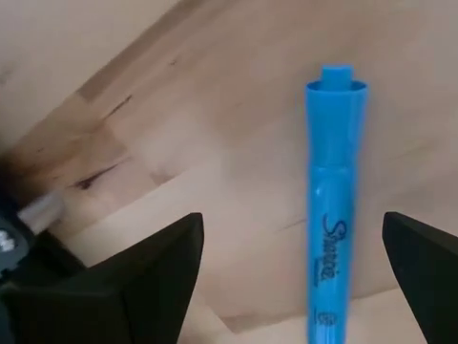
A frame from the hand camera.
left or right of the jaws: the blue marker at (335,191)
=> Easy: right.
